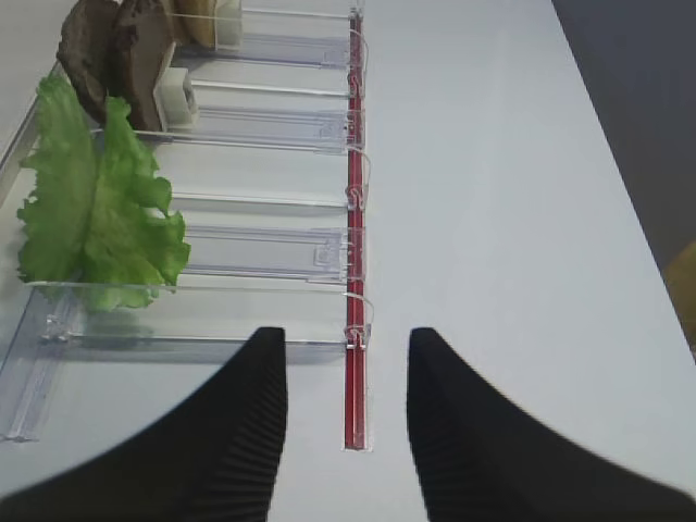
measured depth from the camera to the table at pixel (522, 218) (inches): 15
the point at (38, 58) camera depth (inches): 17
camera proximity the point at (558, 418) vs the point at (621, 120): point at (558, 418)
